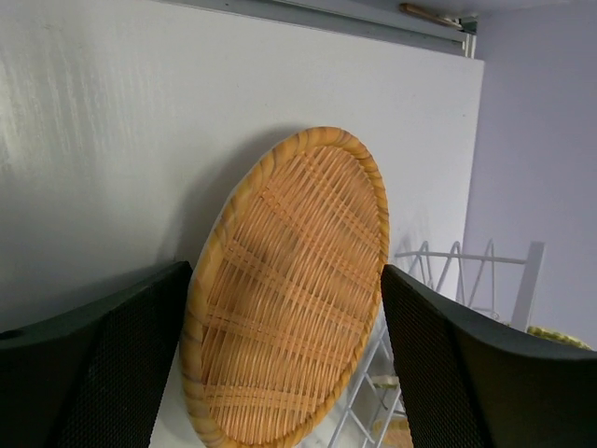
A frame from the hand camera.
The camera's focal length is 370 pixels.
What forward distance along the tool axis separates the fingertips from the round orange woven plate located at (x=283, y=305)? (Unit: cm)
0.6 cm
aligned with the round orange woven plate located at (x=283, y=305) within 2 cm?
no
